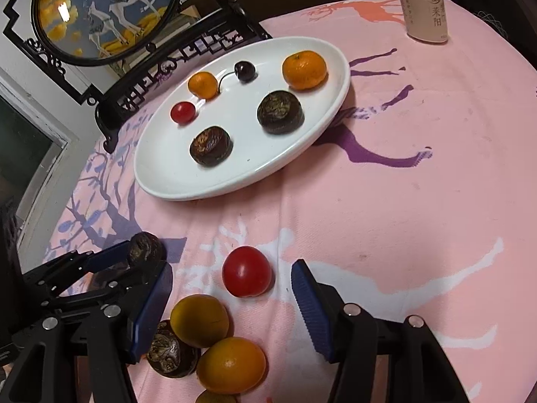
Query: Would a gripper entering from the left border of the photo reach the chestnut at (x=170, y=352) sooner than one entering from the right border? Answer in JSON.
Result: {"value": "yes"}
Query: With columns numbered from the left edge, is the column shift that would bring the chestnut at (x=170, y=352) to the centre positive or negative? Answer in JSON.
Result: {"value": "positive"}
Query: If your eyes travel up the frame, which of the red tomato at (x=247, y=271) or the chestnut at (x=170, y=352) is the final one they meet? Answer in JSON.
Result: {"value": "the red tomato"}
